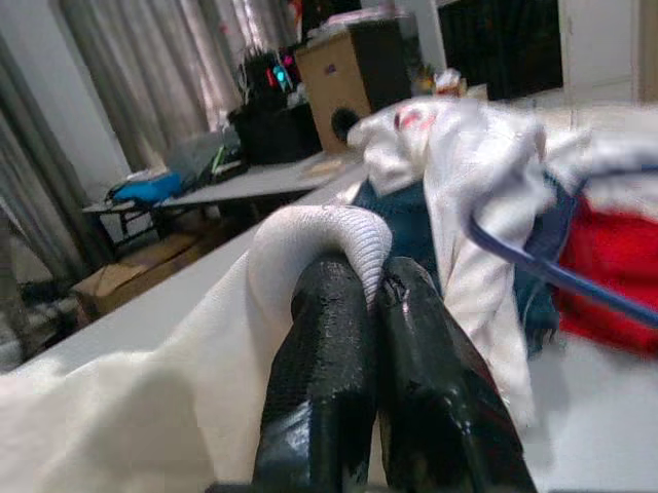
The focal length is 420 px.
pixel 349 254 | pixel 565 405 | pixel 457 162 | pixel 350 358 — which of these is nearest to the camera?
pixel 350 358

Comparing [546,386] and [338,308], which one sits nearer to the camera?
[338,308]

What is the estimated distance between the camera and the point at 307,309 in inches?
2.78

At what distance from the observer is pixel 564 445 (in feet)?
0.758

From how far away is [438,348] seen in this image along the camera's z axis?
0.063m

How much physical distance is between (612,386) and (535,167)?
168 mm

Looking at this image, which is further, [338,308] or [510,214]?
[510,214]

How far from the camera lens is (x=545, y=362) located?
29.2 cm

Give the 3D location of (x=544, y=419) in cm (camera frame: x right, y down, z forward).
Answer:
(12.7, 10.2, 24.9)

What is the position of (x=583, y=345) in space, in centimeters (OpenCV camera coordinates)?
(18.0, 7.0, 29.8)

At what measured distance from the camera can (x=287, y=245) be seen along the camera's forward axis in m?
0.099

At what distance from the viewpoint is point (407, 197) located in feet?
1.339

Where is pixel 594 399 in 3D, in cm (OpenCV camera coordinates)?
(16.1, 9.2, 25.5)

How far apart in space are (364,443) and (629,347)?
291mm

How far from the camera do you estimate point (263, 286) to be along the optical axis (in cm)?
10.7

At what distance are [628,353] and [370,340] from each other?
0.295 meters

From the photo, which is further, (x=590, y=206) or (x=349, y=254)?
(x=590, y=206)

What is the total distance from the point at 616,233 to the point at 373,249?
0.361m

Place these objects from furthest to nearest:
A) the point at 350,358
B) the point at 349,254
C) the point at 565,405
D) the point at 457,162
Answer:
the point at 457,162 > the point at 565,405 > the point at 349,254 > the point at 350,358

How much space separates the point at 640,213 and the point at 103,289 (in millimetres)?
1288

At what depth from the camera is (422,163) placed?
400mm

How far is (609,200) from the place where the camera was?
390 millimetres

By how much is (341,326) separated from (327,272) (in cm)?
1.5
